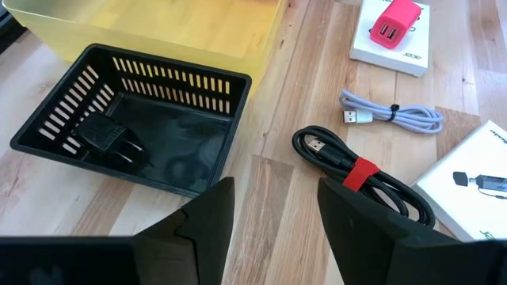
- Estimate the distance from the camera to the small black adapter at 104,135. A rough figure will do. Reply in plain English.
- 21 cm, roughly.
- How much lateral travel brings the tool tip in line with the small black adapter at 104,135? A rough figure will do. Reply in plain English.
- It comes to 14 cm left.
